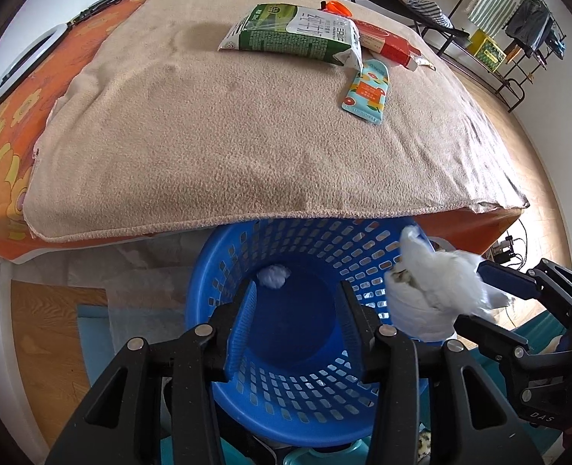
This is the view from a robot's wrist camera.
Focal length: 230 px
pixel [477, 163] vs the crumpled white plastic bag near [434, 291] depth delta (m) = 0.099
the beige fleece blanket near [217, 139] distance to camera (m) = 0.140
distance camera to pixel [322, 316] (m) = 0.378
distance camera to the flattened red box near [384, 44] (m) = 0.202
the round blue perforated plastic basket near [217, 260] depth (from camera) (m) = 0.191
